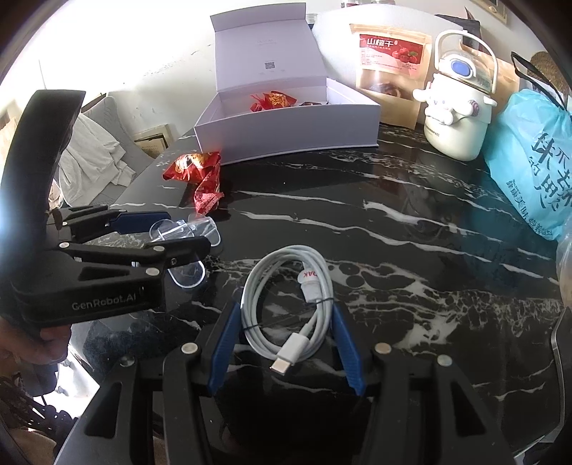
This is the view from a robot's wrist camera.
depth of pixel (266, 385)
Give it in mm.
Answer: ~106 mm
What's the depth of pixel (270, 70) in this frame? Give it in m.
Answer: ~0.332 m
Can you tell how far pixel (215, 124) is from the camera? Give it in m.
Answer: ~0.205 m
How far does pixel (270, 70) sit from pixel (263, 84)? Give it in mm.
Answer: ~40 mm
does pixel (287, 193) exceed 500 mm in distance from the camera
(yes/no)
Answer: no
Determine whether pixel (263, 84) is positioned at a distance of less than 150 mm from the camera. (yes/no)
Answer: no
